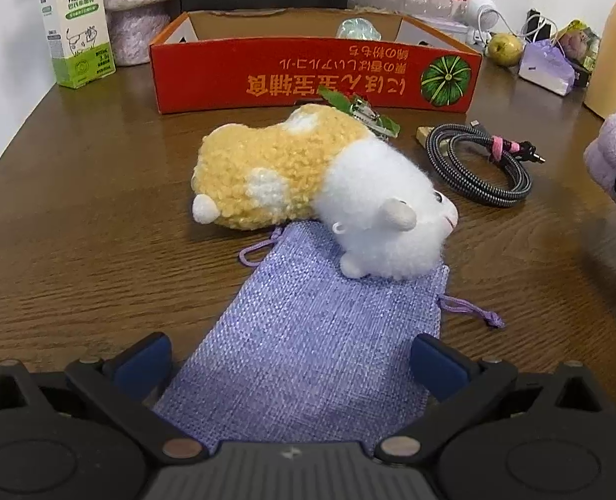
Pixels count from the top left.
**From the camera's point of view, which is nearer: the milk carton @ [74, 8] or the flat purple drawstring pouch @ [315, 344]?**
flat purple drawstring pouch

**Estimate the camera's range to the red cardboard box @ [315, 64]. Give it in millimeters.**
313

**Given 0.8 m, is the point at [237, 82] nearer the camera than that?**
yes

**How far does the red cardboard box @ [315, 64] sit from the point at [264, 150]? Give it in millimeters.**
183

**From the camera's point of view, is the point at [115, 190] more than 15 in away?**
no

